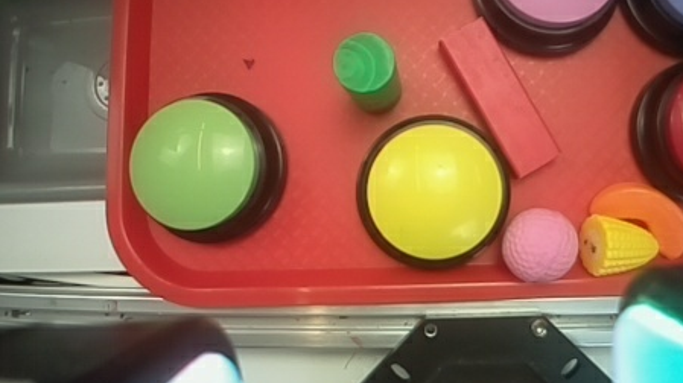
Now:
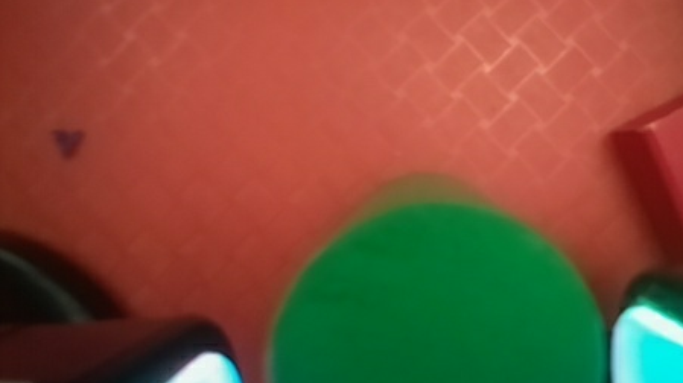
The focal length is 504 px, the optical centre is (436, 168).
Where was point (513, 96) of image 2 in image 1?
[403, 38]
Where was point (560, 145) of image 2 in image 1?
[421, 53]
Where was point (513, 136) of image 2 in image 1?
[404, 51]
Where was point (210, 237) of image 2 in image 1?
[301, 92]
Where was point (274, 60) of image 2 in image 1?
[321, 31]
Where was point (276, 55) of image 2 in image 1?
[322, 30]
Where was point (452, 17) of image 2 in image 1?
[381, 13]
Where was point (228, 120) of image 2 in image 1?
[307, 52]
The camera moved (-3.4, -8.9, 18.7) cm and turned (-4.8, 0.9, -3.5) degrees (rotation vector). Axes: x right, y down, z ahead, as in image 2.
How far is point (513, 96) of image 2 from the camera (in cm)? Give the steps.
Same point in image 1: (403, 38)
Lens distortion: small
Corrected for the turn = (403, 38) rotated by (4.8, -0.9, 3.5) degrees = (404, -10)
Disparity in x = 404 − 513 = -109 px
Pixels from centre = 404 − 436 = -32 px
Depth = (focal length × move right − pixels from centre × move ahead) ÷ disparity = (504 × (-3.4) − (-32) × 18.7) ÷ (-109) = (-1713.6 − (-598.4)) ÷ (-109) = -1115.2 ÷ (-109) = 10.2 cm
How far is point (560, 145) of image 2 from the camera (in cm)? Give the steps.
Same point in image 1: (421, 53)
Lens distortion: small
Corrected for the turn = (421, 53) rotated by (4.8, -0.9, 3.5) degrees = (421, 7)
Disparity in x = 421 − 560 = -139 px
Pixels from centre = 421 − 436 = -15 px
Depth = (focal length × move right − pixels from centre × move ahead) ÷ disparity = (504 × (-3.4) − (-15) × 18.7) ÷ (-139) = (-1713.6 − (-280.5)) ÷ (-139) = -1433.1 ÷ (-139) = 10.3 cm
